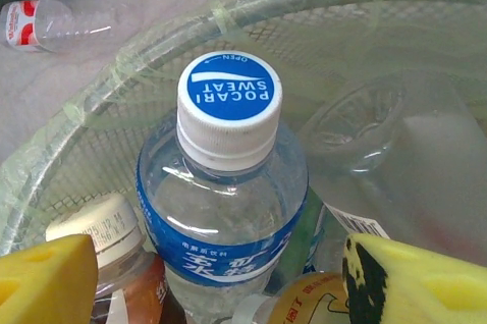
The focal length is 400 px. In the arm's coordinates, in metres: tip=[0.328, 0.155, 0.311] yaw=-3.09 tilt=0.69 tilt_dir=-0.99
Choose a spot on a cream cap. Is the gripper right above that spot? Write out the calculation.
Cream cap: pixel (105, 235)
Where the gripper would land: (264, 227)
Gap right in the image: about -0.054 m
Gap up in the image: about -0.004 m
Image right, in the arm's axes = (cos(yaw), sin(yaw)) = (cos(-3.09), sin(-3.09)) = (-0.999, -0.052)
Image up, in the arm's axes = (-sin(yaw), cos(yaw)) = (0.052, -0.999)
Move = gap right * image right + gap up * image up = -0.054 * (-0.999, -0.052) + (-0.004) * (0.052, -0.999) = (0.054, 0.007) m
New position = tip + move = (0.328, 0.155) + (0.054, 0.007) = (0.382, 0.162) m
Distance to move = sqrt(0.054^2 + 0.007^2) = 0.054 m
Lined up (within 0.02 m)? 0.054 >= 0.02, so no
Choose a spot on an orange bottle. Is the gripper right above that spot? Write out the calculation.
Orange bottle: pixel (299, 323)
Where the gripper would land: (264, 227)
Gap right in the image: about 0.003 m
Gap up in the image: about -0.040 m
Image right, in the arm's axes = (cos(yaw), sin(yaw)) = (cos(-3.09), sin(-3.09)) = (-0.999, -0.052)
Image up, in the arm's axes = (-sin(yaw), cos(yaw)) = (0.052, -0.999)
Move = gap right * image right + gap up * image up = 0.003 * (-0.999, -0.052) + (-0.040) * (0.052, -0.999) = (-0.005, 0.040) m
New position = tip + move = (0.328, 0.155) + (-0.005, 0.040) = (0.323, 0.195) m
Distance to move = sqrt((-0.005)^2 + 0.040^2) = 0.040 m
Lined up (within 0.02 m)? 0.040 >= 0.02, so no
